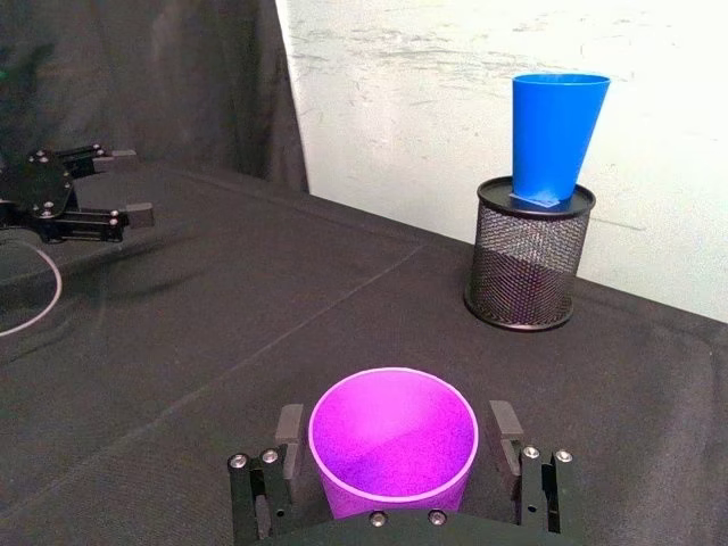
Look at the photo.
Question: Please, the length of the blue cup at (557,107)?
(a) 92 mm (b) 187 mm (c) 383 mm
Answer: a

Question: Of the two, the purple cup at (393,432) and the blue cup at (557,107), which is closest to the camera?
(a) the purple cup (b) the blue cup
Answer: a

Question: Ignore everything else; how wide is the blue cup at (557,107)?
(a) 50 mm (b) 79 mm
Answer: a

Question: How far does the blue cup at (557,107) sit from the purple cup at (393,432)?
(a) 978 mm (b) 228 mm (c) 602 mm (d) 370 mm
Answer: b

